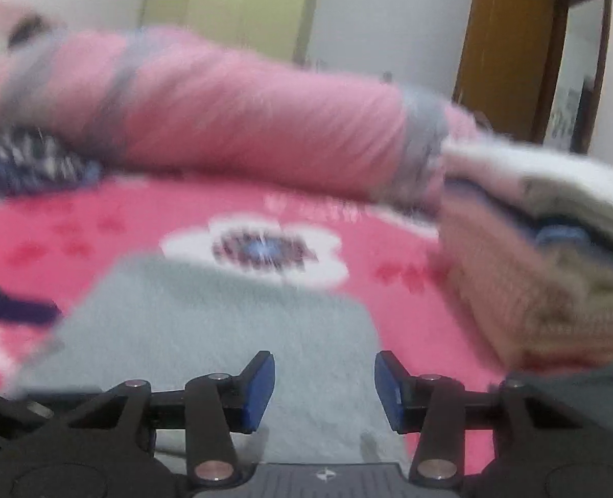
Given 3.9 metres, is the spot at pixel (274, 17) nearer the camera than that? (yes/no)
yes
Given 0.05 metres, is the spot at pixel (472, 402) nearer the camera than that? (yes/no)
no
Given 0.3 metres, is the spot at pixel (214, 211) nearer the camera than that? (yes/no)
no
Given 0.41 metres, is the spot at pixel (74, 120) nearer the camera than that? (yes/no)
no
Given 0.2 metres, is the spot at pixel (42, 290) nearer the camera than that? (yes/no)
no
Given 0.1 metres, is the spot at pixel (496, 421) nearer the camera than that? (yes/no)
yes
